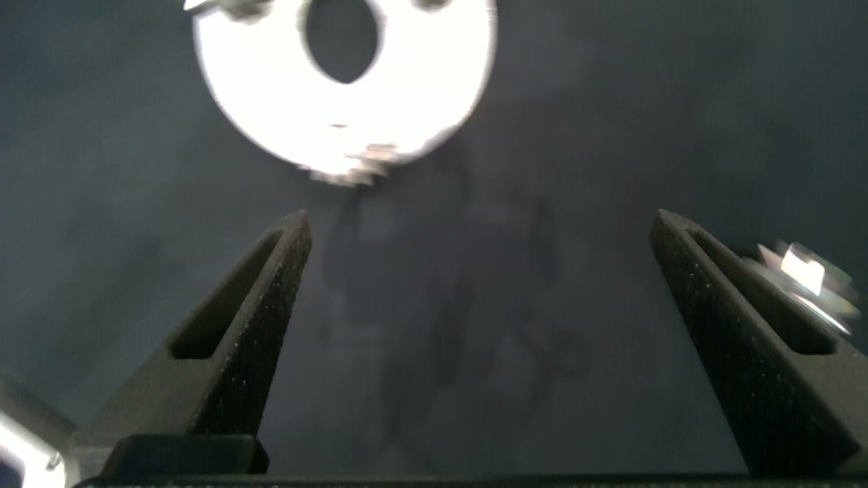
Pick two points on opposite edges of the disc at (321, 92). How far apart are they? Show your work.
Real span ≈ 14.0 cm
Endpoints: (210, 92), (482, 92)
Span in the image = 482 - 210 = 272 px
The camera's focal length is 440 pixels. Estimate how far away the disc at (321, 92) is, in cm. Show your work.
Distance from the camera = focal length × real span / span in the image = 440 × 14.0 / 272 = 22.6 cm
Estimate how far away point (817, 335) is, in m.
0.080
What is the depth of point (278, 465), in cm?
27.4
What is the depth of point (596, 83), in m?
0.227
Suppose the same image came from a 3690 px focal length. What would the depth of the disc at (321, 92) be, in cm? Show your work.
Distance from the camera = focal length × real span / span in the image = 3690 × 14.0 / 272 = 189.9 cm
